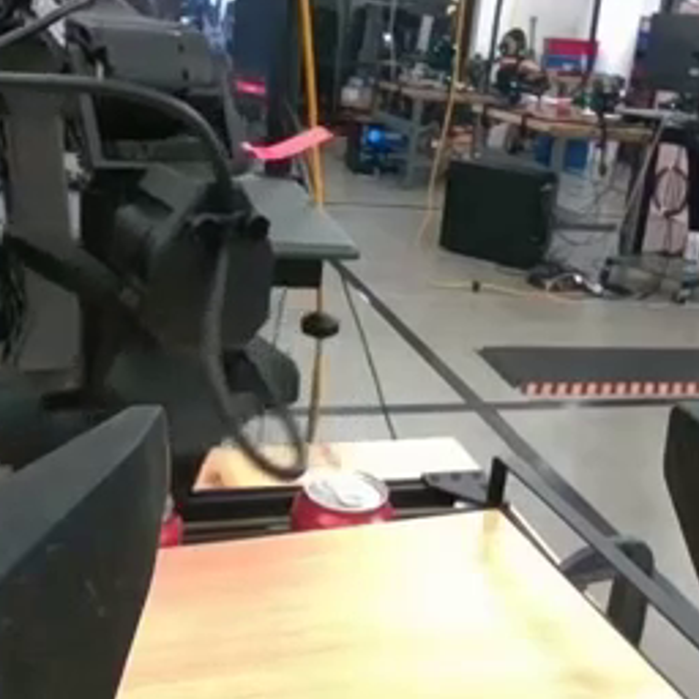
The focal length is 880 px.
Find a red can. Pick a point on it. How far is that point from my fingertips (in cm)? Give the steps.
Where the fingertips would meet: at (428, 432), depth ≈ 10.9 cm
Red can: at (342, 495), depth ≈ 52.9 cm
Forward = object depth - fingertip depth = 52.9 - 10.9 = 42.0 cm
Right of the fingertips ≈ -1.1 cm
Down from the fingertips ≈ 10.9 cm
Distance = √(forward² + right² + down²) = √(42.0² + (-1.1)² + 10.9²) = 43.4 cm
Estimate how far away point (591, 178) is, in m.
5.229
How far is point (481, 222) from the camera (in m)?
4.835
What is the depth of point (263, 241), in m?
0.410
